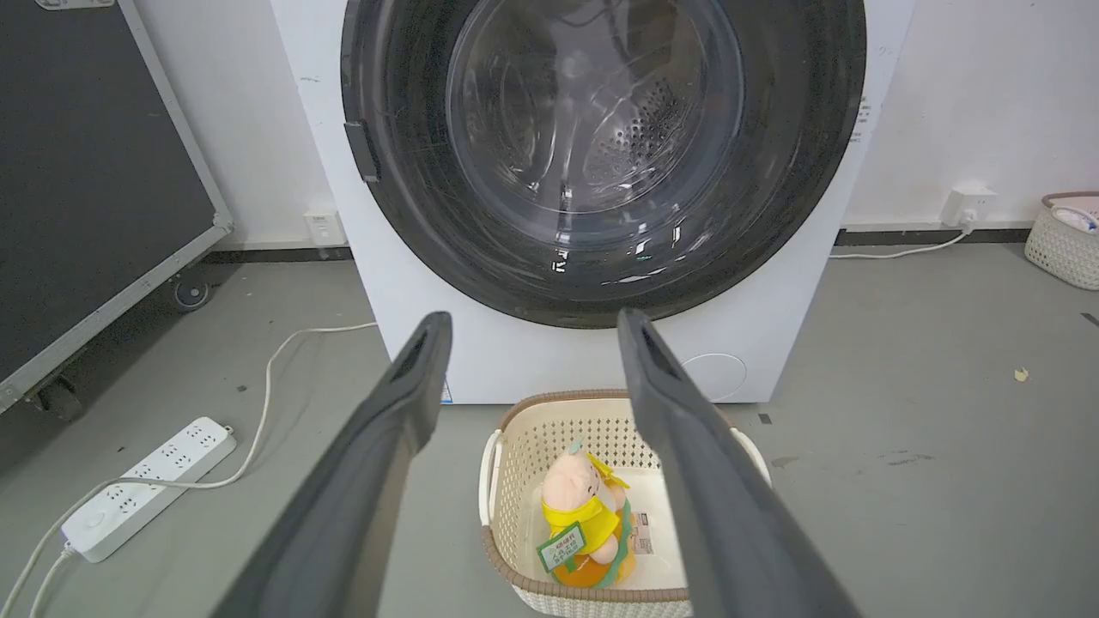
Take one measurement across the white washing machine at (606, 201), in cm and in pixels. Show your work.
Actual size ~ 59.6 cm
Edge pixels: (336, 201), (847, 201)
Size in the image = 847 - 336 = 511 px
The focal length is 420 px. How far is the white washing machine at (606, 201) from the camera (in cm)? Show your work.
Distance = focal length * actual size / size in the image = 420 * 59.6 / 511 = 49.0 cm
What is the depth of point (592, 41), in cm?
41.6
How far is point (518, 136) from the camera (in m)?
0.486
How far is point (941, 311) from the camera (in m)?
0.869
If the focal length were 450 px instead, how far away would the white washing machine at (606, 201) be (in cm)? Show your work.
Distance = focal length * actual size / size in the image = 450 * 59.6 / 511 = 52.5 cm
